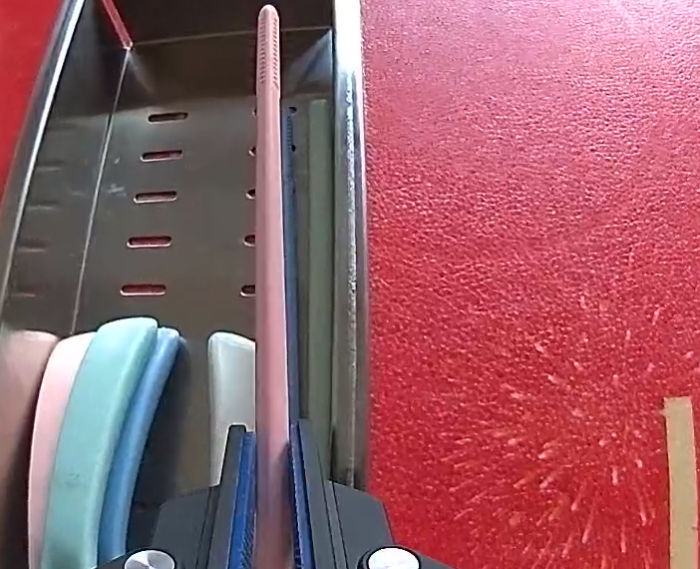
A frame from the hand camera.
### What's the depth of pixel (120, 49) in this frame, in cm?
20.6 centimetres

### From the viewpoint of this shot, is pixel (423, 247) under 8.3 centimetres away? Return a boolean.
false

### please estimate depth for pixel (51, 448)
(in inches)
5.4 inches

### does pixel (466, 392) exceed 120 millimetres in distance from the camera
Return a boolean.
true

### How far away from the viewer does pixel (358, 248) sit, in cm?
13.5 centimetres

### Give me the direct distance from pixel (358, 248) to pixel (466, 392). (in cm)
5.5 centimetres

